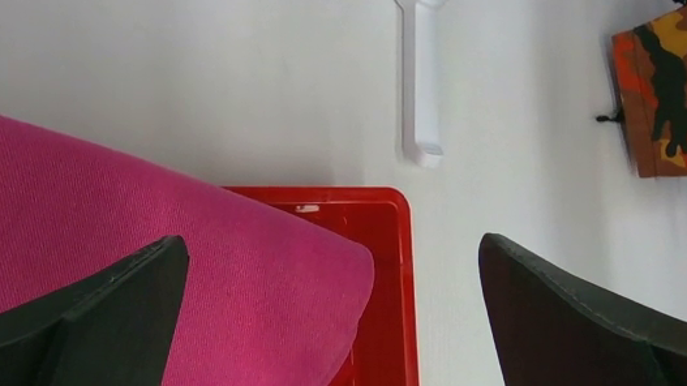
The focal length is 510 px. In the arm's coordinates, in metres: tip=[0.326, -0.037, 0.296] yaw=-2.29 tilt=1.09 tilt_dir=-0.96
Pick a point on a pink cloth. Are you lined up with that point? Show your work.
Pink cloth: pixel (17, 209)
Going straight down, the gripper lands at: (221, 259)
Offset right in the image: about -0.099 m
Offset up in the image: about 0.021 m
Image right, in the arm's axes = (cos(yaw), sin(yaw)) = (cos(-2.29), sin(-2.29)) = (-0.659, -0.752)
Image up, in the arm's axes = (-sin(yaw), cos(yaw)) = (0.752, -0.659)
Move = offset right * image right + offset up * image up = -0.099 * (-0.659, -0.752) + 0.021 * (0.752, -0.659) = (0.081, 0.061) m
Goal = tip + move = (0.326, -0.037) + (0.081, 0.061) = (0.407, 0.024) m
Distance to move = sqrt(0.081^2 + 0.061^2) = 0.101 m
Lined up (within 0.02 m)? 0.101 >= 0.02, so no
